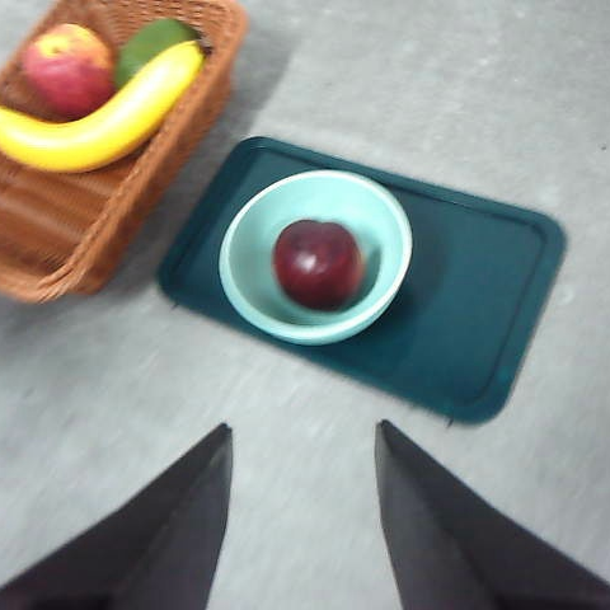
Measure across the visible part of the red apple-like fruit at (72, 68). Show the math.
True span ≈ 6.8 cm
Endpoints: (40, 97), (102, 42)
Span in pixels = √((102 - 40)² + (97 - 42)²) = 83 px
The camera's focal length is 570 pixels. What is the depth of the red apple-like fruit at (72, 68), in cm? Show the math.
Depth = focal length × true span / span in pixels = 570 × 6.8 / 83 = 46.7 cm
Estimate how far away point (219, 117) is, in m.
0.504
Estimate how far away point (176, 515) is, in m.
0.084
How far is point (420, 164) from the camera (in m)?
0.444
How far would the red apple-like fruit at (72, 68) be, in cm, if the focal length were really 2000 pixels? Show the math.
Depth = focal length × true span / span in pixels = 2000 × 6.8 / 83 = 163.9 cm
